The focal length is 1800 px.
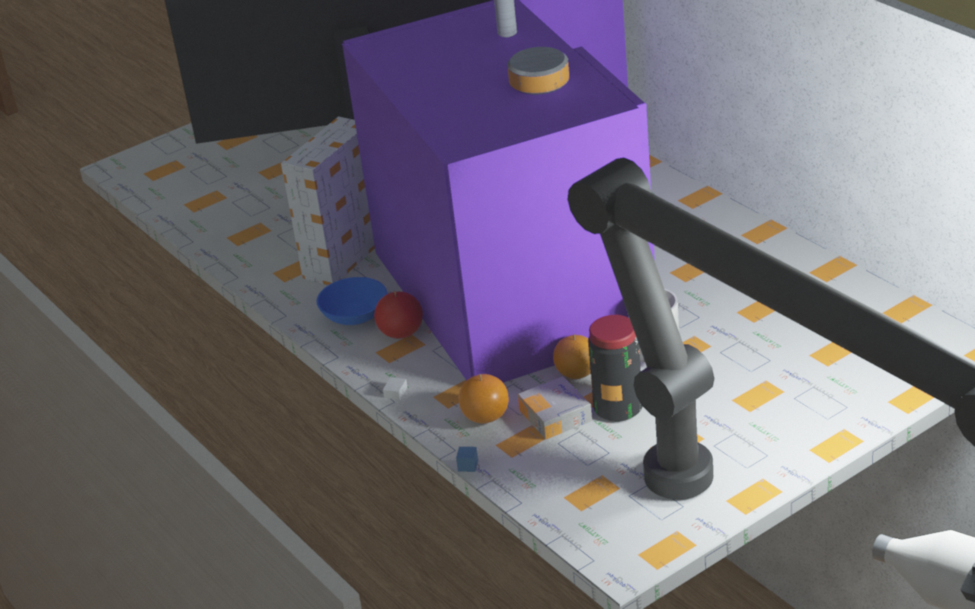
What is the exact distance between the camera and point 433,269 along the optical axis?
2590mm

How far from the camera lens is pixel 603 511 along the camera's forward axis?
2.342 m

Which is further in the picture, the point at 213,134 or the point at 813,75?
the point at 213,134

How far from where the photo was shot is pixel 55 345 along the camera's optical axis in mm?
2417

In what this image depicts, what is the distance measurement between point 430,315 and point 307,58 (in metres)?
0.562

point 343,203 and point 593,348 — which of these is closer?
point 593,348

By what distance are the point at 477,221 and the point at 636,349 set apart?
27.6 centimetres

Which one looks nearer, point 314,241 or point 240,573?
point 240,573

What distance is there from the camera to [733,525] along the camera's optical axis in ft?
7.529

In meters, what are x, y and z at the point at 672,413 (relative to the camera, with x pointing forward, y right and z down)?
(2.258, 0.232, 0.137)

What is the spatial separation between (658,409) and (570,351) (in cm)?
29.6

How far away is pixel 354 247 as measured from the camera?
287.0 cm

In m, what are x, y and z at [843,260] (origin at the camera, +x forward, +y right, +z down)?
(2.762, 0.547, -0.067)

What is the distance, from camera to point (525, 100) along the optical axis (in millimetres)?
2493

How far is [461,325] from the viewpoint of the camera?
2.539 m

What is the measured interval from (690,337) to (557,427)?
286mm

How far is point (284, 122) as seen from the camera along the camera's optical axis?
3049 millimetres

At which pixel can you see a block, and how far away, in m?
[394,388], 2.581 m

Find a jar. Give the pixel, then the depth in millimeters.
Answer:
(614,368), 2432 millimeters
